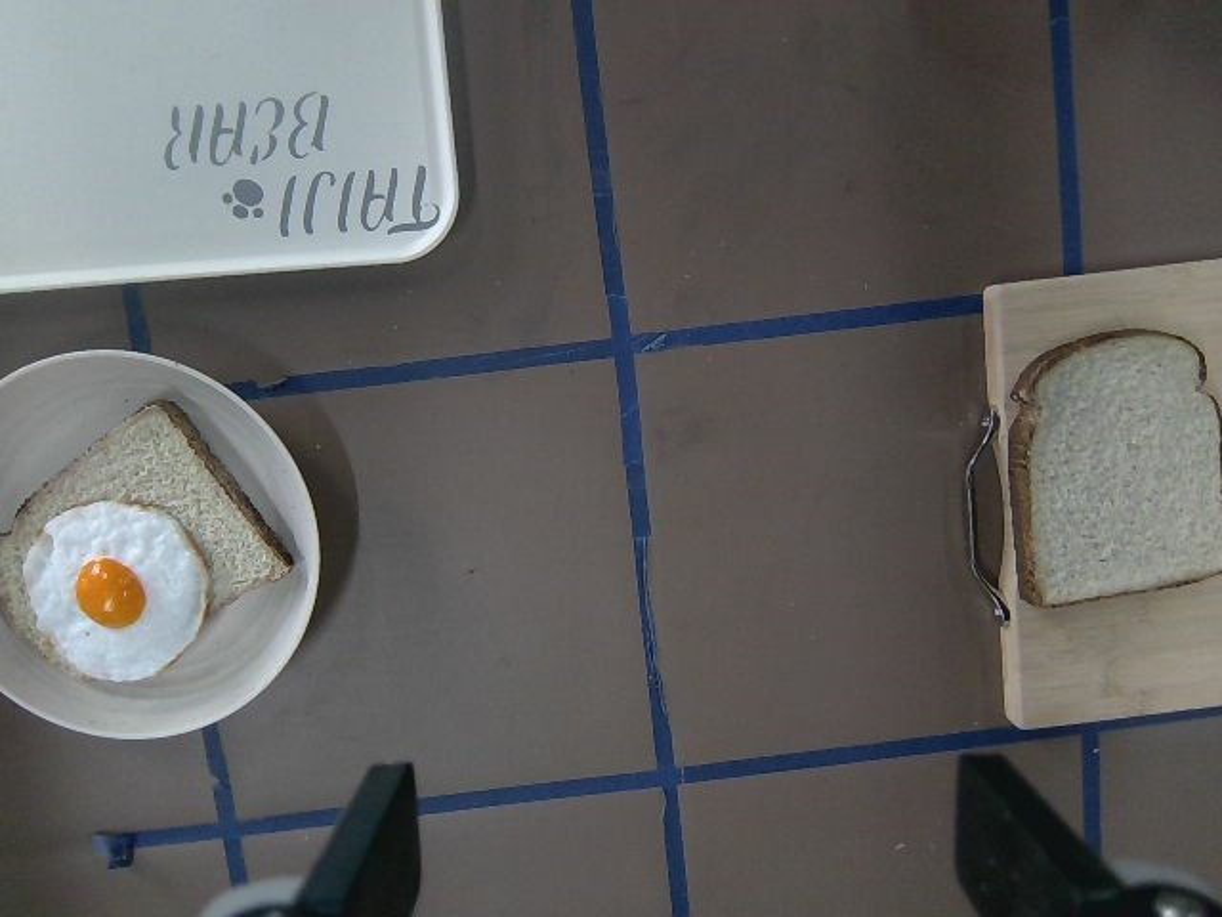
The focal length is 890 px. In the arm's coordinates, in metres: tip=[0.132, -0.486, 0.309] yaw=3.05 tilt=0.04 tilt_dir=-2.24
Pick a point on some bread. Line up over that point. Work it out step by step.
Bread: at (1114, 430)
Spot straight below the gripper: (625, 524)
Gap right in the image ≈ 0.245 m
Gap up in the image ≈ 0.045 m
Image right, in the arm's axes = (cos(yaw), sin(yaw)) = (cos(3.05), sin(3.05)) = (-0.996, 0.091)
Image up, in the arm's axes = (-sin(yaw), cos(yaw)) = (-0.091, -0.996)
Move = gap right * image right + gap up * image up = 0.245 * (-0.996, 0.091) + 0.045 * (-0.091, -0.996) = (-0.248, -0.023) m
Target = tip + move = (0.132, -0.486) + (-0.248, -0.023) = (-0.116, -0.509) m
Length of the move = sqrt((-0.248)^2 + (-0.023)^2) = 0.249 m
Lined up before moving (within 0.02 m)? 0.249 >= 0.02, so no
